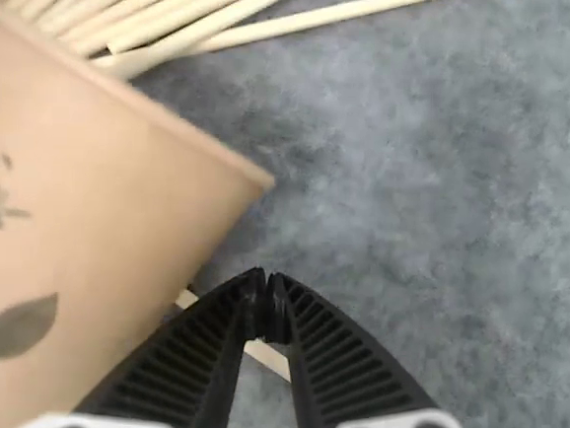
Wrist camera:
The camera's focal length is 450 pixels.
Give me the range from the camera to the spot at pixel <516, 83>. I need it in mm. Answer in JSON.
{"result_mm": 173}

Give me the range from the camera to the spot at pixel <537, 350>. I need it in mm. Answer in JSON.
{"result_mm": 159}

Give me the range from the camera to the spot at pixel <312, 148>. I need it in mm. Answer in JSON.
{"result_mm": 158}

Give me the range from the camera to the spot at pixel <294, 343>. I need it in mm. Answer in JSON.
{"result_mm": 101}

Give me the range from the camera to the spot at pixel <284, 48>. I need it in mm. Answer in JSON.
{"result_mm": 163}

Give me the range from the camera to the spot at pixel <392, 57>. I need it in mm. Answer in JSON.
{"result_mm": 167}

